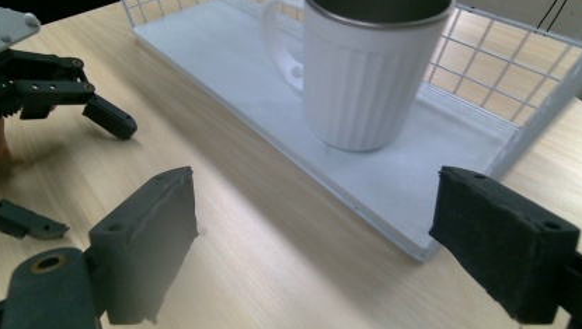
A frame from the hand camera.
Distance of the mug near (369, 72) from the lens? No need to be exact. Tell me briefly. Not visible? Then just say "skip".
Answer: 18 cm or so.
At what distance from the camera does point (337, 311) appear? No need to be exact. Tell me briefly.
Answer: Somewhere near 18 cm.
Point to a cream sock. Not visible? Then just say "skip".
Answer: skip
